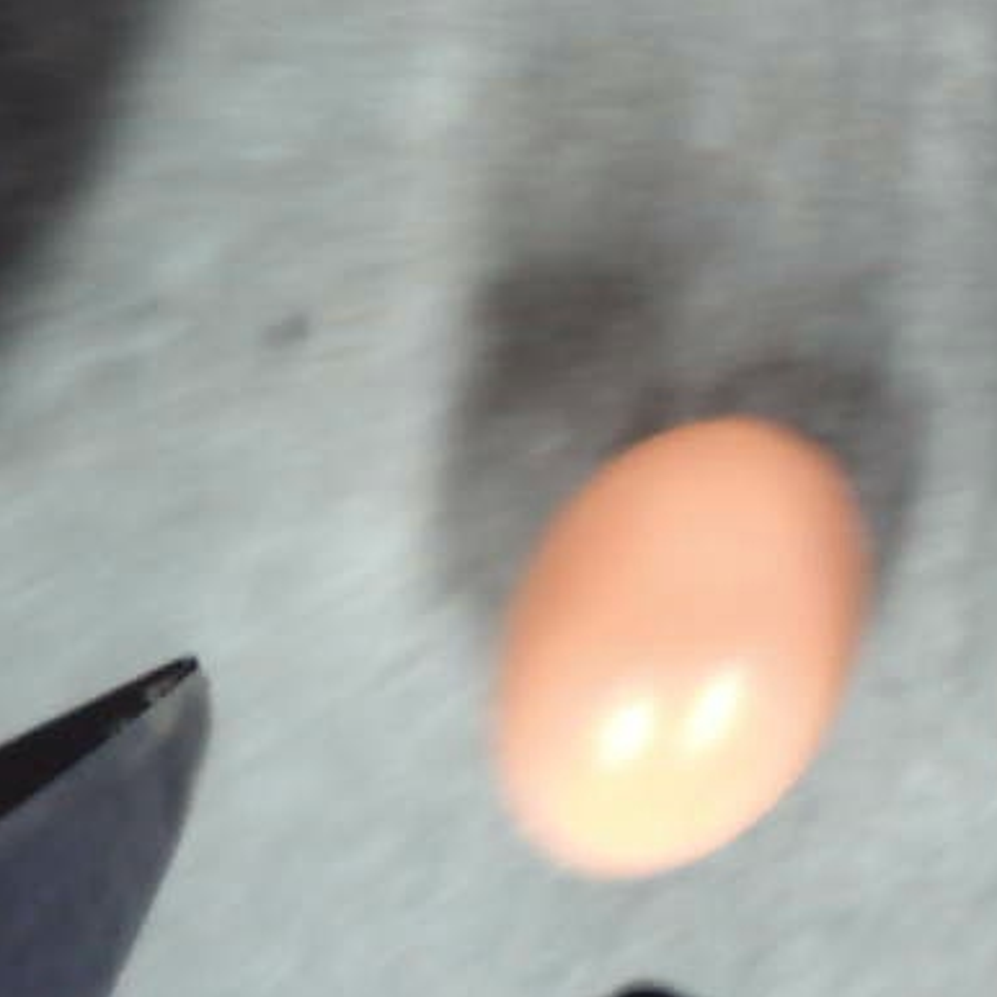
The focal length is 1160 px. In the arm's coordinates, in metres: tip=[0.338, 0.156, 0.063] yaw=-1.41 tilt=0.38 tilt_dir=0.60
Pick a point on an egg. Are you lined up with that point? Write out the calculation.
Egg: at (680, 639)
Going straight down, the gripper lands at: (658, 716)
Gap right in the image ≈ 0.002 m
Gap up in the image ≈ 0.009 m
Image right, in the arm's axes = (cos(yaw), sin(yaw)) = (cos(-1.41), sin(-1.41)) = (0.160, -0.987)
Image up, in the arm's axes = (-sin(yaw), cos(yaw)) = (0.987, 0.160)
Move = gap right * image right + gap up * image up = 0.002 * (0.160, -0.987) + 0.009 * (0.987, 0.160) = (0.009, -0.001) m
New position = tip + move = (0.338, 0.156) + (0.009, -0.001) = (0.347, 0.155) m
Length of the move = sqrt(0.009^2 + (-0.001)^2) = 0.009 m
Lined up (within 0.02 m)? 0.009 < 0.02, so yes
